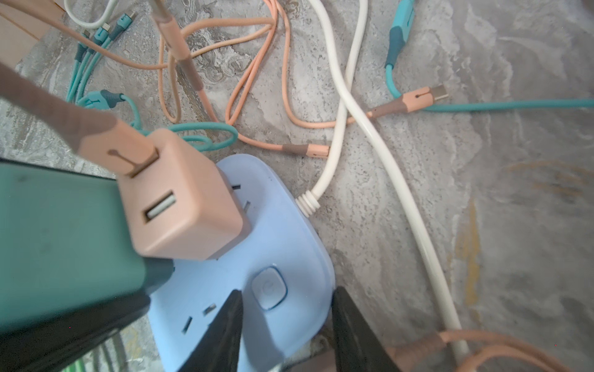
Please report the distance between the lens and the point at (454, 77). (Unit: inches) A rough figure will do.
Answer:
5 in
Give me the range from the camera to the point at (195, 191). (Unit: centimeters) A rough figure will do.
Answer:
7 cm
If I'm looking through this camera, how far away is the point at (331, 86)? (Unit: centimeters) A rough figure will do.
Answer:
15 cm
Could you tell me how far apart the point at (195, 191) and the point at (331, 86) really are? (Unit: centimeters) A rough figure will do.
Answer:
12 cm
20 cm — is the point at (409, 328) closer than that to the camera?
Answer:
yep
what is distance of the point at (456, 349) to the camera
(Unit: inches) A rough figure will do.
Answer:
4 in
